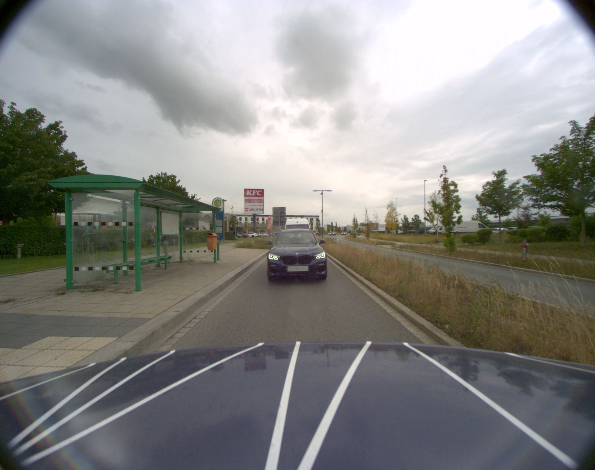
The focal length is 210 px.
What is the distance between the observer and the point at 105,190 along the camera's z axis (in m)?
4.42

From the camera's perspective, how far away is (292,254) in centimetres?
596

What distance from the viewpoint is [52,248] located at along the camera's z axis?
31.7 feet

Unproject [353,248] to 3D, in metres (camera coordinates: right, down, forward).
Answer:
(3.70, 0.74, 14.18)

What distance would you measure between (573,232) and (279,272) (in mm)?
24585

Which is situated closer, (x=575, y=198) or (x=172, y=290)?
(x=172, y=290)

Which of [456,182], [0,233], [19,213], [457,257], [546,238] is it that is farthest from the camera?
[546,238]

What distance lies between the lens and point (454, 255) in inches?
508

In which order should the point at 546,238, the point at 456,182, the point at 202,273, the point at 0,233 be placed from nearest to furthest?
the point at 202,273 < the point at 0,233 < the point at 456,182 < the point at 546,238

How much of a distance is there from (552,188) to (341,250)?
13668 millimetres

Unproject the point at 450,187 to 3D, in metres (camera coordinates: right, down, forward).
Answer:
(10.40, -3.40, 14.33)

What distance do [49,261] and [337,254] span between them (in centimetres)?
1337

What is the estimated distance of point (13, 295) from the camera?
467cm

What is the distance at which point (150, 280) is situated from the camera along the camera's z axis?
6343 mm

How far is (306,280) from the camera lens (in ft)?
23.5

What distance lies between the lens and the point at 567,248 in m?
13.3

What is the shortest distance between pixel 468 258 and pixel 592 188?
33.0 ft

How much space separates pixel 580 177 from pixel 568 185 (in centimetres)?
54

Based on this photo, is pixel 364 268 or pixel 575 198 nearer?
pixel 364 268

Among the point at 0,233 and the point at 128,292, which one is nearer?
the point at 128,292

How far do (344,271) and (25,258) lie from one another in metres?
13.4

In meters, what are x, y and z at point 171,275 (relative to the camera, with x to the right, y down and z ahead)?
(-4.26, 1.28, 6.99)

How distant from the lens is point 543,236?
59.8ft
